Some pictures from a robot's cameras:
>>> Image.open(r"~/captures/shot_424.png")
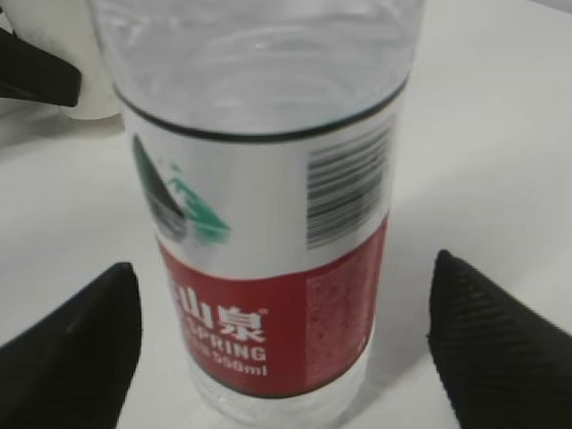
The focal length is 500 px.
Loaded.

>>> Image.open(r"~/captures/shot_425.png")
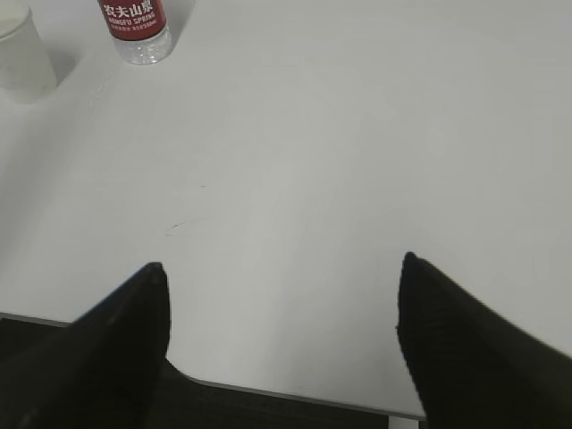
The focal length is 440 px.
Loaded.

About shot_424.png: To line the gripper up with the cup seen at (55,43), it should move 11.9 cm left and 3.3 cm up.
